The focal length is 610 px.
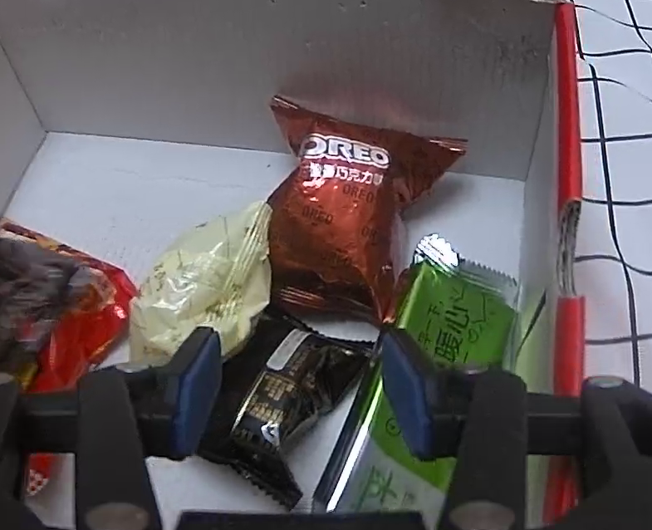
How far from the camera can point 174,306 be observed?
20.7 cm

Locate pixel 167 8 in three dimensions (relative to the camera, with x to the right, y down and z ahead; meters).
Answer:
(-0.069, -0.110, 0.246)

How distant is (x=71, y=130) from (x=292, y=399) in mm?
216

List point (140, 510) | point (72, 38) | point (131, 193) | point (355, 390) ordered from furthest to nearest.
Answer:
point (131, 193) → point (72, 38) → point (355, 390) → point (140, 510)

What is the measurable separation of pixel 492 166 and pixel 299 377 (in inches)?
5.37

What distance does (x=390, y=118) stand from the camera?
0.27 meters

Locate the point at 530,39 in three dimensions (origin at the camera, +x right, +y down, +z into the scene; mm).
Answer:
(78, -84, 214)

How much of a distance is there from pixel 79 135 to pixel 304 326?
0.19m

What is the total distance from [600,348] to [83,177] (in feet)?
0.88

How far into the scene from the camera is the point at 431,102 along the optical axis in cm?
25.7

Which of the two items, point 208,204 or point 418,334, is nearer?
point 418,334

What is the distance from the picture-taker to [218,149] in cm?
31.4

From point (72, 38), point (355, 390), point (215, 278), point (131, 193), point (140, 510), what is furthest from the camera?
point (131, 193)

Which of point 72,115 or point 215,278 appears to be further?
point 72,115

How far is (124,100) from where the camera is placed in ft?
0.98

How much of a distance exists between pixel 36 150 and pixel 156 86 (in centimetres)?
9.7

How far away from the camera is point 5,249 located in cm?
19.8

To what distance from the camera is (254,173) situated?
0.30 meters

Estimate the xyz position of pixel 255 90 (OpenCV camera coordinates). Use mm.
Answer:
(-32, -80, 275)

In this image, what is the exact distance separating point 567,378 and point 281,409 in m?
0.11

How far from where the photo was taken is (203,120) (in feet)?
0.98

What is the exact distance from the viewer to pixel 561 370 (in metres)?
0.14

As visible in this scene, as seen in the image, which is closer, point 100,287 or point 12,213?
point 100,287
